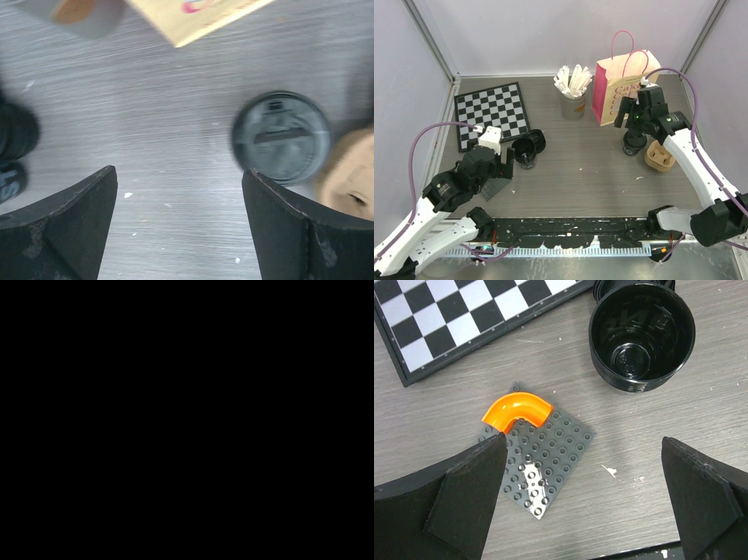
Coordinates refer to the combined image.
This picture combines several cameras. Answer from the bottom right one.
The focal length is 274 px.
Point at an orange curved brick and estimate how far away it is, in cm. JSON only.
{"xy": [517, 411], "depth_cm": 33.7}
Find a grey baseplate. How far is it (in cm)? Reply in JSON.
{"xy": [547, 459], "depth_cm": 34.7}
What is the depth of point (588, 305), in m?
0.375
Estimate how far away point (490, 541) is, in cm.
35.0
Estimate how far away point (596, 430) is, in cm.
35.7
